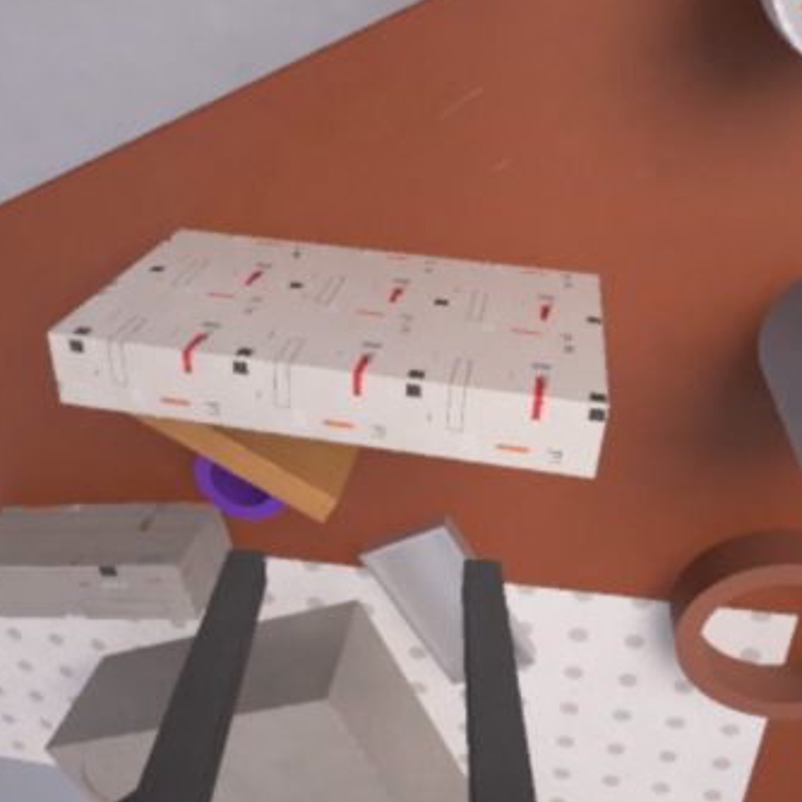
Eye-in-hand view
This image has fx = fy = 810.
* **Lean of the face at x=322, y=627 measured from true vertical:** 0 degrees
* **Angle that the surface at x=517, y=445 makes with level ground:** 0 degrees
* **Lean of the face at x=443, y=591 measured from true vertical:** 90 degrees
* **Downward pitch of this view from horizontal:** 58 degrees
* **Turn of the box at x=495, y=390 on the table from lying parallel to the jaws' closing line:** 1 degree
